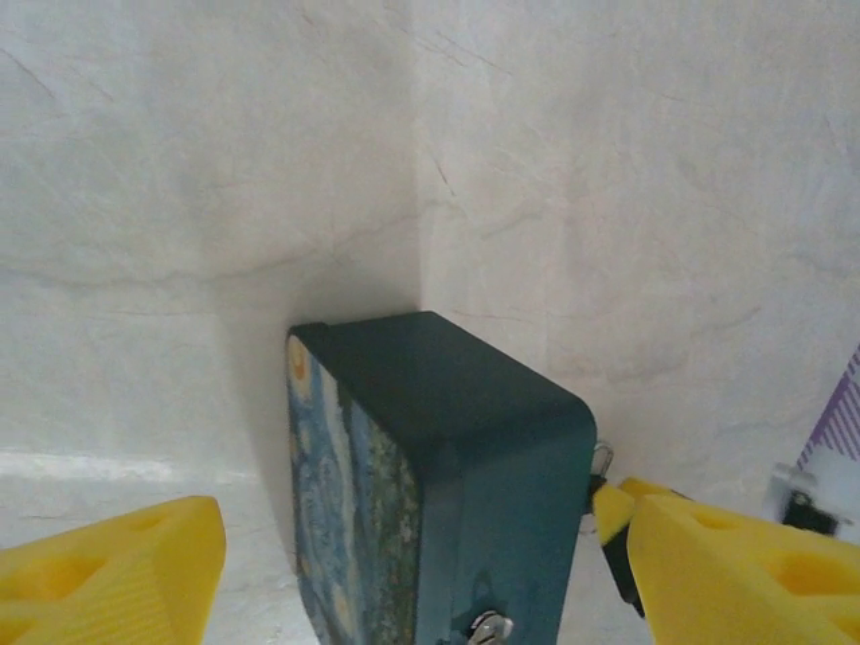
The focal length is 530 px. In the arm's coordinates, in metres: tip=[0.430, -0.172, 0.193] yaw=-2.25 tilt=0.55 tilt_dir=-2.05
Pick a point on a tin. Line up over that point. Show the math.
Tin: pixel (457, 430)
Where the gripper would land: (222, 291)
Offset right in the picture ≈ 0.044 m
Offset up in the picture ≈ -0.023 m
Picture right, in the arm's axes = (cos(yaw), sin(yaw)) = (cos(-2.25), sin(-2.25)) = (-0.628, -0.778)
Picture up, in the arm's axes = (-sin(yaw), cos(yaw)) = (0.778, -0.628)
Move = offset right × picture right + offset up × picture up = 0.044 × (-0.628, -0.778) + (-0.023) × (0.778, -0.628) = (-0.046, -0.020) m
New position = tip + move = (0.430, -0.172) + (-0.046, -0.020) = (0.384, -0.192) m
Length of the move = √((-0.046)² + (-0.020)²) = 0.050 m
Lined up before the move (within 0.02 m)? 0.050 ≥ 0.02, so no
